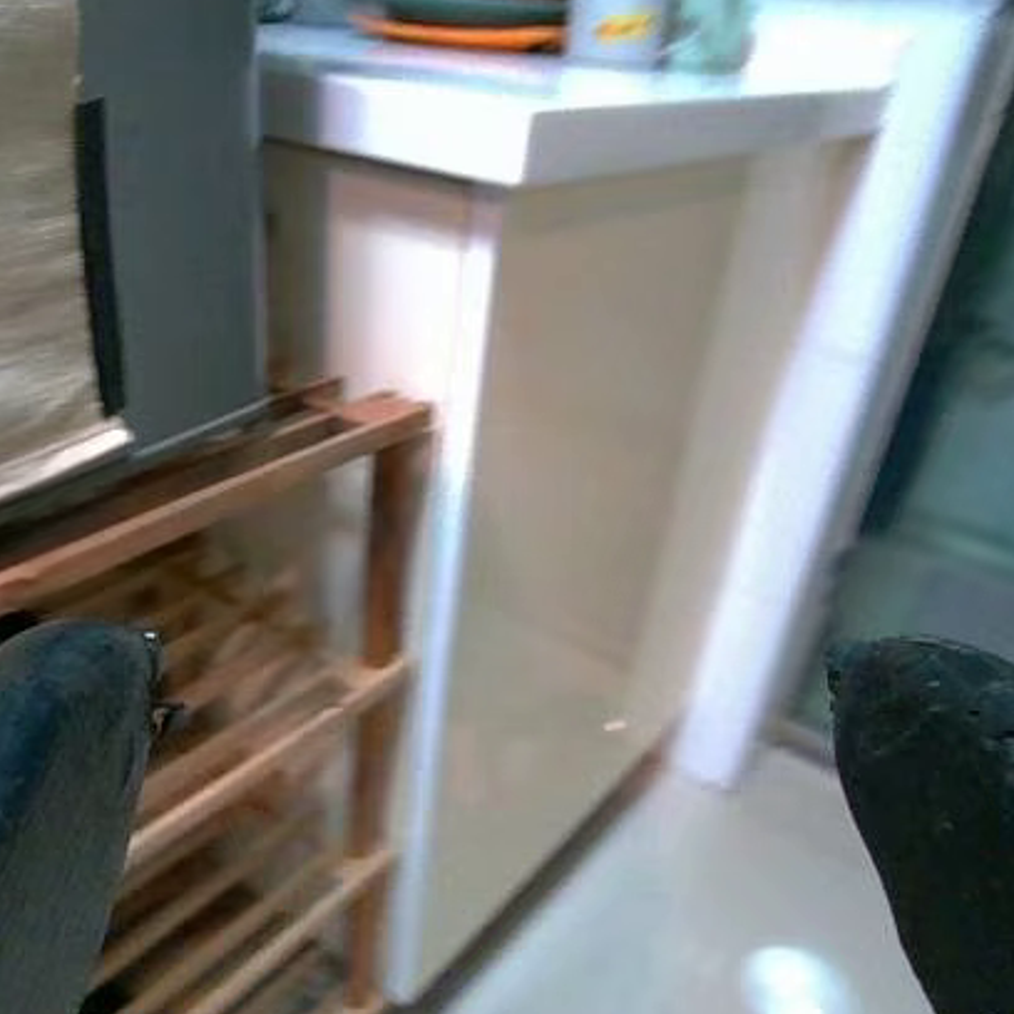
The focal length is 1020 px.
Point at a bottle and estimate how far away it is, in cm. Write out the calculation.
Position in the image: (617, 18)
Edges: (570, 21), (667, 21)
Span in pixels = 667 - 570 = 97 px
Physical span ≈ 8.0 cm
Distance = focal length × physical span / span in pixels = 1020 × 8.0 / 97 = 84.1 cm
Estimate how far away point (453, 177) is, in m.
0.52
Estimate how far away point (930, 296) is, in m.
0.98
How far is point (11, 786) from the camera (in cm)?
6.7
